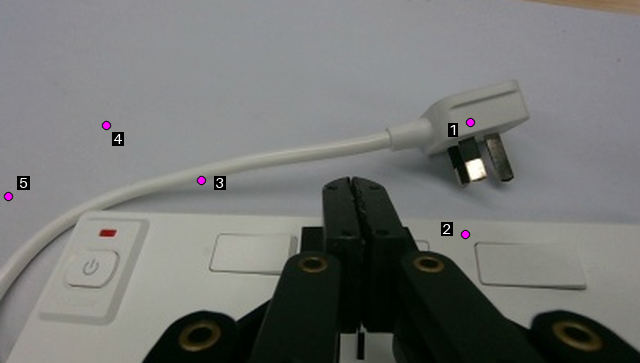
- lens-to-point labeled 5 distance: 184 millimetres.
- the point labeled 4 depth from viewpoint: 204 millimetres.
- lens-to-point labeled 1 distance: 132 millimetres.
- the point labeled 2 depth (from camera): 115 millimetres.
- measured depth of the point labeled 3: 159 millimetres.
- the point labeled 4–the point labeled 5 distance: 60 millimetres.
